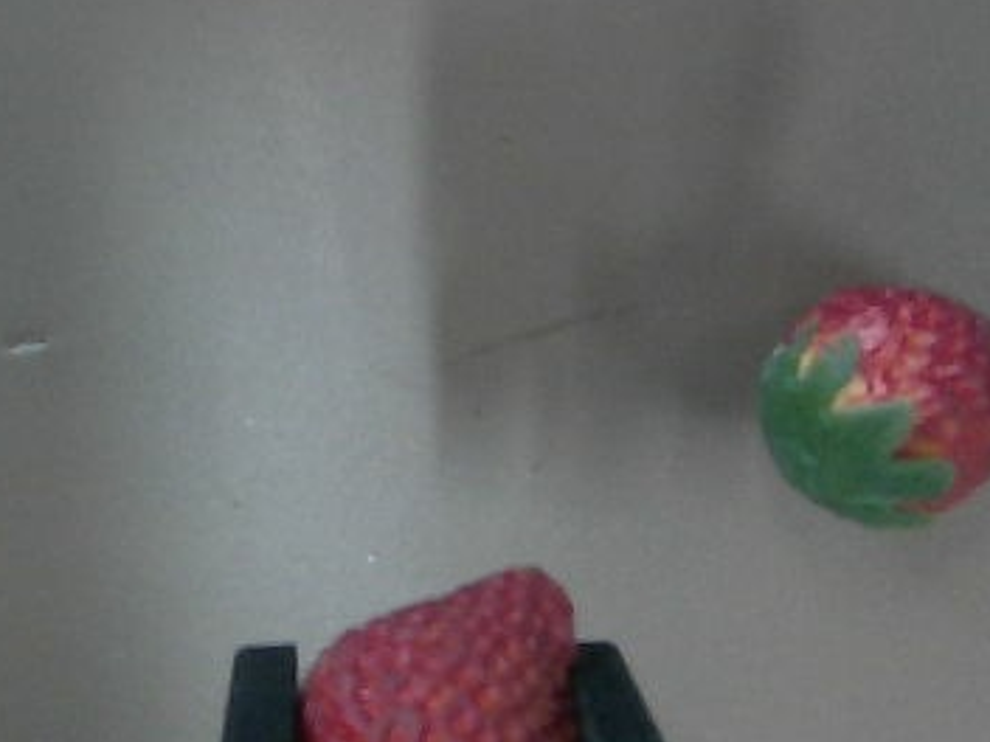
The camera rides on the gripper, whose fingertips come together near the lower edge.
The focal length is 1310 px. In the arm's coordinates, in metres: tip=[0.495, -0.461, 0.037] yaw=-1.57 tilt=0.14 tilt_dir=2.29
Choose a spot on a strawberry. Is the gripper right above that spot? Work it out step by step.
Strawberry: at (895, 392)
Spot straight below the gripper: (427, 727)
Gap right in the picture ≈ 0.056 m
Gap up in the picture ≈ 0.039 m
Picture right, in the arm's axes = (cos(yaw), sin(yaw)) = (cos(-1.57), sin(-1.57)) = (0.001, -1.000)
Picture up, in the arm's axes = (-sin(yaw), cos(yaw)) = (1.000, 0.001)
Move = gap right × picture right + gap up × picture up = 0.056 × (0.001, -1.000) + 0.039 × (1.000, 0.001) = (0.039, -0.056) m
Goal = tip + move = (0.495, -0.461) + (0.039, -0.056) = (0.534, -0.517) m
Distance to move = √(0.039² + (-0.056)²) = 0.068 m
Lined up (within 0.02 m)? 0.068 ≥ 0.02, so no
